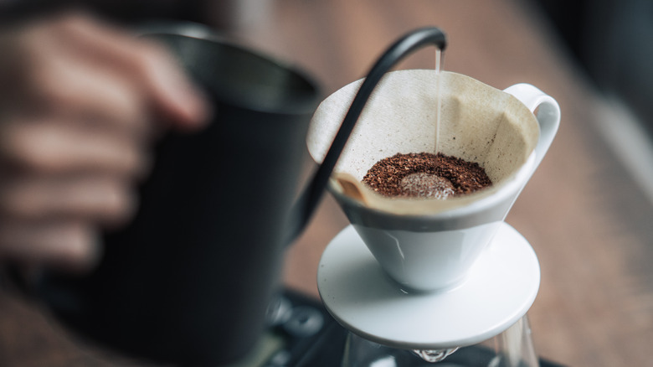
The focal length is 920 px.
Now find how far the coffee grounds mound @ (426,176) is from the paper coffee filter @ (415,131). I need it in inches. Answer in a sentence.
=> distance from the paper coffee filter @ (415,131) to the coffee grounds mound @ (426,176) is roughly 1.1 inches
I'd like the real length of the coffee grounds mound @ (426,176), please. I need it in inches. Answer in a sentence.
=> The longest side of the coffee grounds mound @ (426,176) is approximately 2.4 inches.
